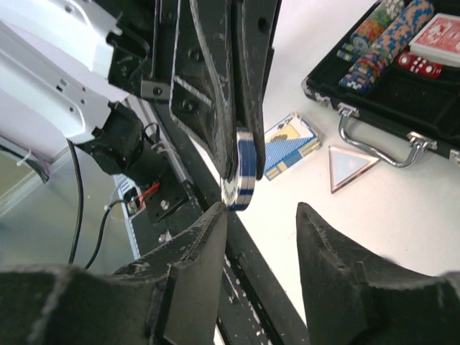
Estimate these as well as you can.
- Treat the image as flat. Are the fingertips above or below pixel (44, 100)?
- Below
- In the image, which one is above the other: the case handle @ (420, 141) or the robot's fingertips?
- The case handle @ (420, 141)
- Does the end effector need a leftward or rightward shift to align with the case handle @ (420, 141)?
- Right
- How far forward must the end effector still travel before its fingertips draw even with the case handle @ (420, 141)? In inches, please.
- 6 in
